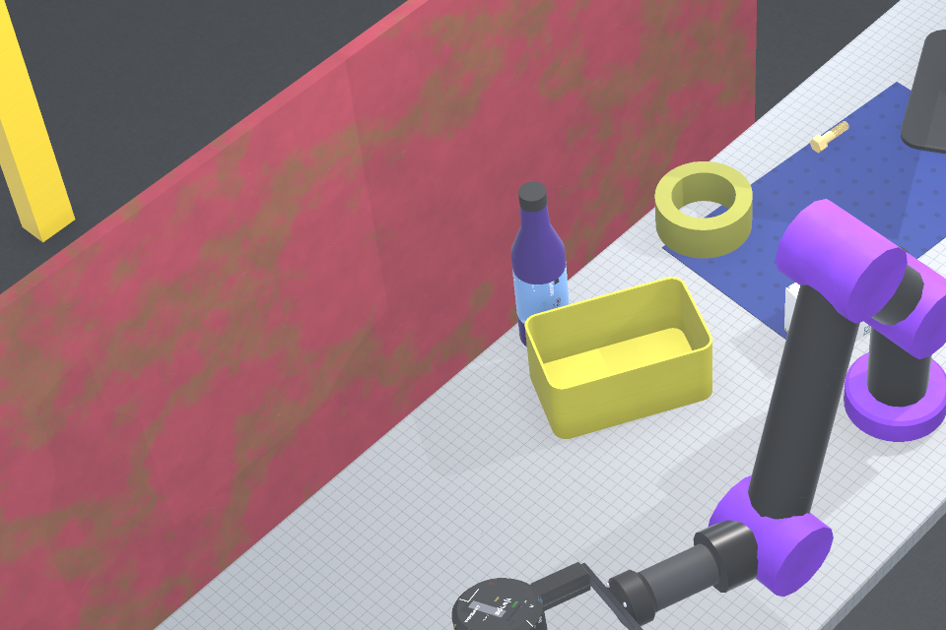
Distance of the bolt at [828, 137] from the lens?
=> Its depth is about 259 cm.
Any idea how far the bottle at [537, 259] is from the bin at [619, 357]?
=> It's about 17 cm.
Could you estimate how far the bin at [619, 357] is from the camera?
=> Its depth is about 240 cm.
Please determine how far apart the bolt at [828, 137] and the spot at pixel [912, 187] are.
=> I get 12 cm.
Estimate depth: the spot at pixel [572, 256].
=> It's about 316 cm away.
Which lies at a shorter distance from the camera: the bottle at [537, 259] or the spot at pixel [6, 194]?
=> The bottle at [537, 259] is nearer.
